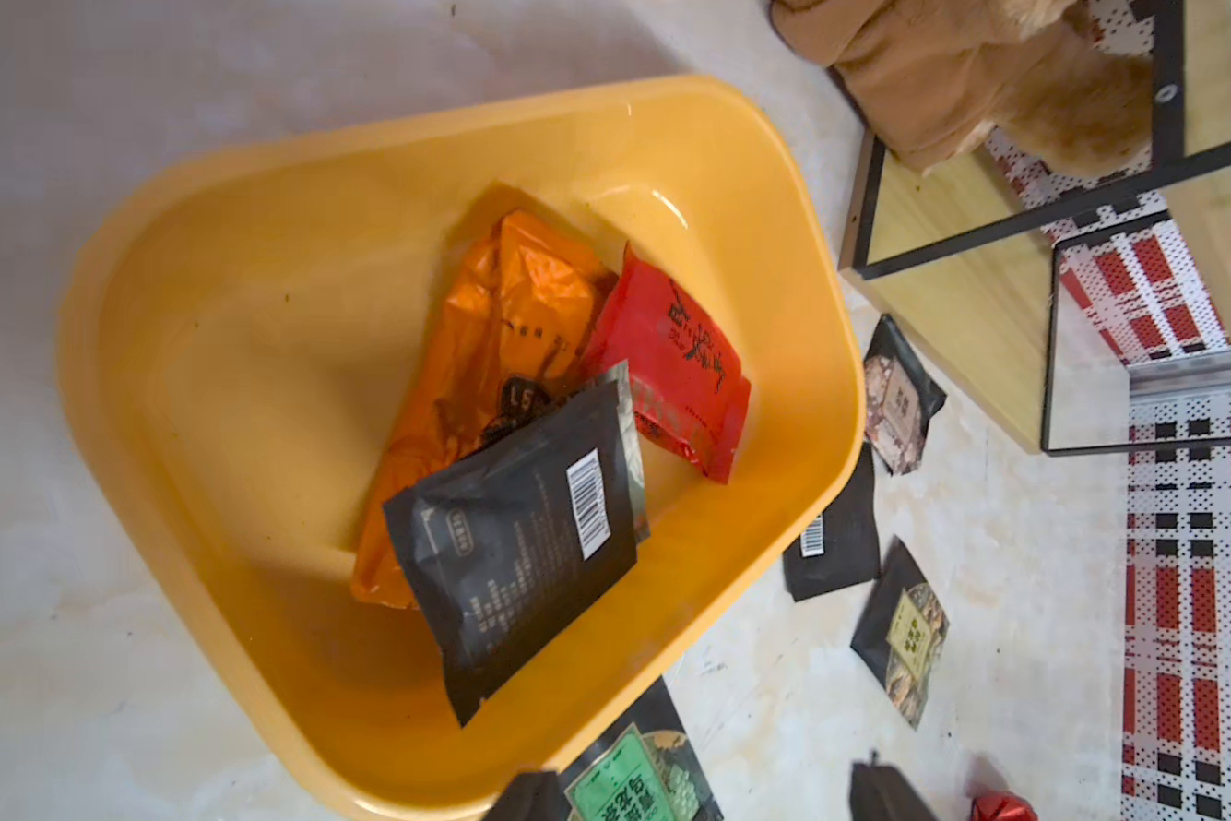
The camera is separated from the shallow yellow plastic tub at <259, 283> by 185 mm.
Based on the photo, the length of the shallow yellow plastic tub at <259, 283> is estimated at 244 mm.
